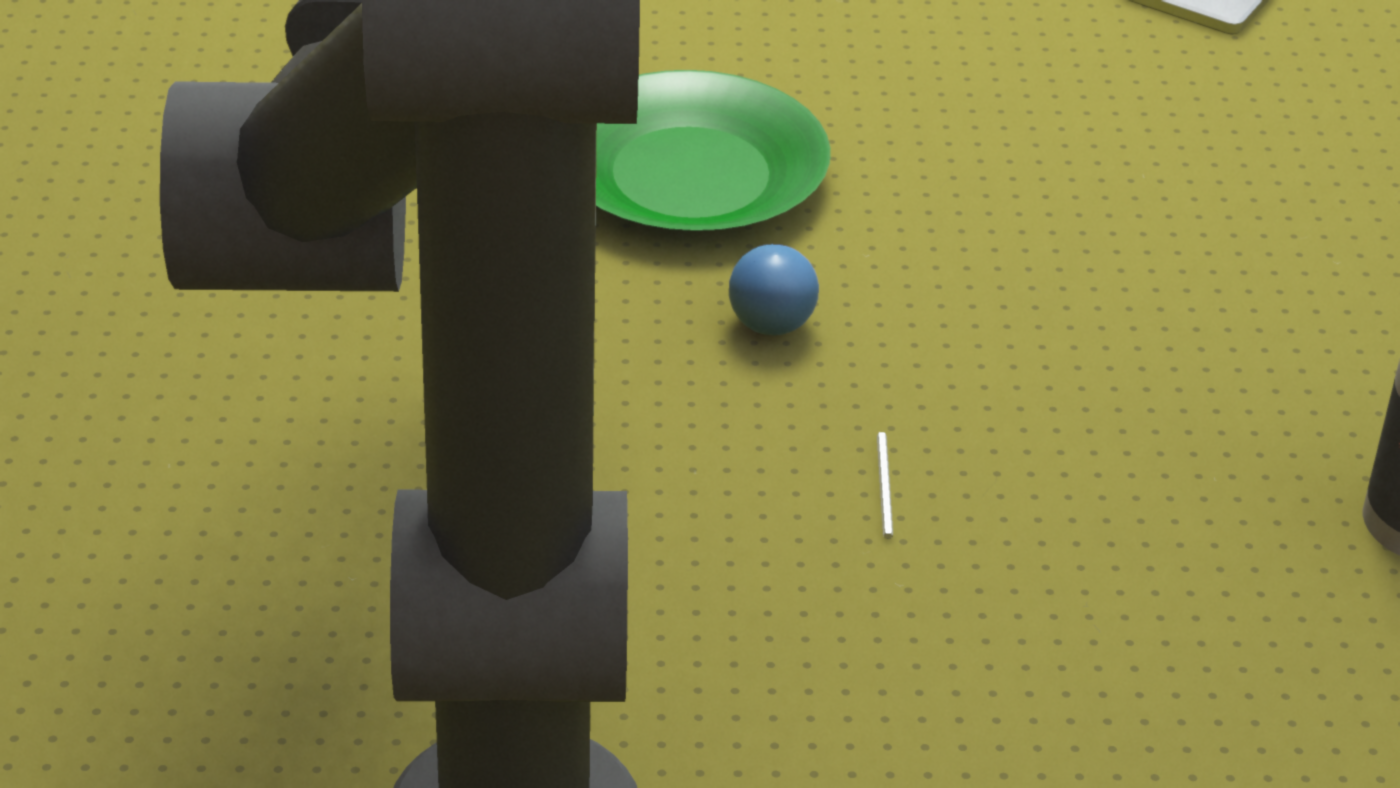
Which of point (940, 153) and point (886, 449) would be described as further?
point (940, 153)

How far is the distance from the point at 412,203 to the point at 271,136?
561mm

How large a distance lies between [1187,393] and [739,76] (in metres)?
0.378

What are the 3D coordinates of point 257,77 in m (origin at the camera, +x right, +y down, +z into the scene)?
(-0.286, -0.205, 1.831)

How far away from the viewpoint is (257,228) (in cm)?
121.1

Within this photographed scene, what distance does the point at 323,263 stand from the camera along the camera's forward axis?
122.4 cm

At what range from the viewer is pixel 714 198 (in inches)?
68.44

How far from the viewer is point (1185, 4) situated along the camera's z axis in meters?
1.914

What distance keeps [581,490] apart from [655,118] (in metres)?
0.664

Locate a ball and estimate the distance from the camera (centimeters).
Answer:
(773,289), 160.8 centimeters

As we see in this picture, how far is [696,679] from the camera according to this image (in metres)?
1.428

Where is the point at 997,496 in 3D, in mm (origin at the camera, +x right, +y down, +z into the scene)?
(162, 56, 1542)

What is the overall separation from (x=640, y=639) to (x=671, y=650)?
0.018 m

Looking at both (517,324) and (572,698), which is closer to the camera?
(517,324)

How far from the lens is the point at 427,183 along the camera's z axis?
1.078 meters

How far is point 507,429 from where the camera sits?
1.127 meters

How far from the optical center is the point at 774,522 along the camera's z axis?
1.520m

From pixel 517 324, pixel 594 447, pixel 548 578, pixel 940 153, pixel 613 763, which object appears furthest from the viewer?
pixel 940 153
